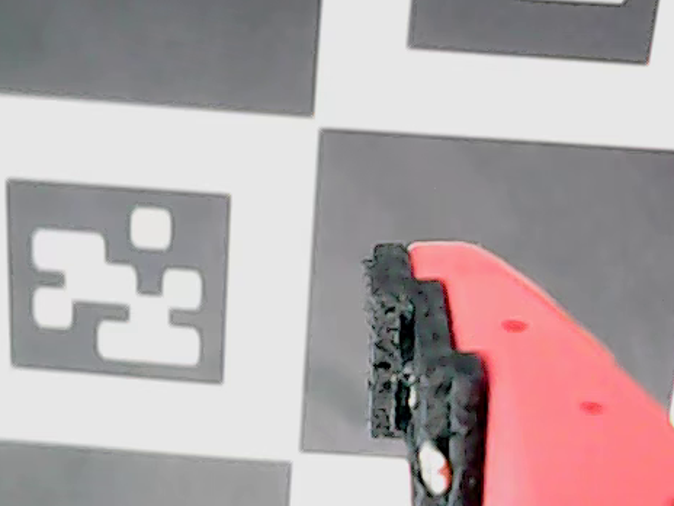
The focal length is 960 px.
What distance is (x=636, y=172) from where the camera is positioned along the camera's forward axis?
189 mm

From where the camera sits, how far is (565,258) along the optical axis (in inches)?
7.79

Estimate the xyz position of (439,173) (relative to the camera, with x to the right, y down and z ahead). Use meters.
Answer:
(0.021, -0.016, 0.192)

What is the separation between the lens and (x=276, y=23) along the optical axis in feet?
0.596

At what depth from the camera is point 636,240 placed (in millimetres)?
195

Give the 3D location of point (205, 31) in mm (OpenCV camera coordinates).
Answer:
(-25, -43, 183)

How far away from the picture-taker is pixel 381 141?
190mm

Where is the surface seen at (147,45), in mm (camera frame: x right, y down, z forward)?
(-37, -40, 184)

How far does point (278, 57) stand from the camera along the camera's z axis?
0.604 feet

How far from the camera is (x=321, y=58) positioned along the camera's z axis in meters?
0.184

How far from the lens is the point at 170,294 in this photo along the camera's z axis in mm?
206

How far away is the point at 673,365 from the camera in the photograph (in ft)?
0.678
